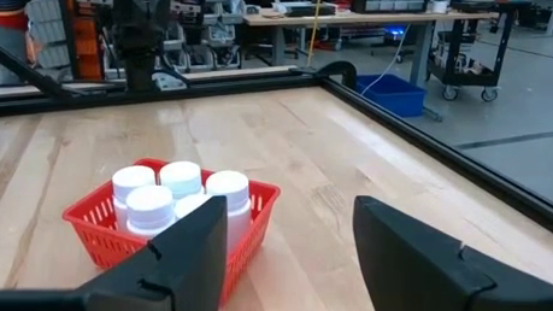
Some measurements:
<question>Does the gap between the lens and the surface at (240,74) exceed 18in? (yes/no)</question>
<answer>yes</answer>
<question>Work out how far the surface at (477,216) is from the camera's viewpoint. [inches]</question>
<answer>16.4in, roughly.</answer>
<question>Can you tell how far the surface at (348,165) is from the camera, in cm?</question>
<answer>It's 50.6cm away.</answer>
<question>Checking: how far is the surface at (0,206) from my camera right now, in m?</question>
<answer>The camera is 0.400m from the surface at (0,206).</answer>
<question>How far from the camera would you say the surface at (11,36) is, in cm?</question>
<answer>Roughly 231.5cm from the viewpoint.</answer>
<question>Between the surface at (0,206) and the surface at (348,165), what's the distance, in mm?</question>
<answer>Approximately 407mm.</answer>
